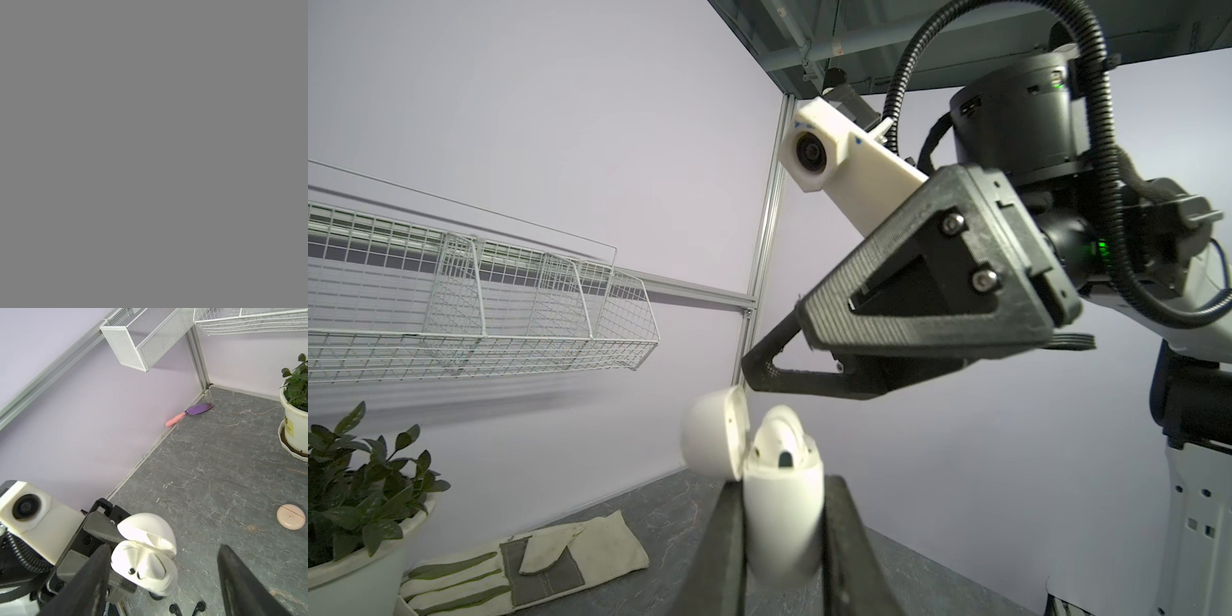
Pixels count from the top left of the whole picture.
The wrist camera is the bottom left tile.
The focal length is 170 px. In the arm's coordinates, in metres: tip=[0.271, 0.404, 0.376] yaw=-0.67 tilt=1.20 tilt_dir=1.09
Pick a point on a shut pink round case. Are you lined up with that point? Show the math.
Shut pink round case: pixel (291, 516)
Going straight down, the gripper lands at: (240, 592)
Offset right in the image ≈ 0.136 m
Offset up in the image ≈ 0.114 m
Image right, in the arm's axes = (cos(yaw), sin(yaw)) = (cos(-0.67), sin(-0.67)) = (0.784, -0.621)
Image up, in the arm's axes = (-sin(yaw), cos(yaw)) = (0.621, 0.784)
Move = offset right × image right + offset up × image up = 0.136 × (0.784, -0.621) + 0.114 × (0.621, 0.784) = (0.177, 0.005) m
New position = tip + move = (0.271, 0.404) + (0.177, 0.005) = (0.448, 0.409) m
Distance to move = √(0.177² + 0.005²) = 0.177 m
Lined up (within 0.02 m)? 0.177 ≥ 0.02, so no
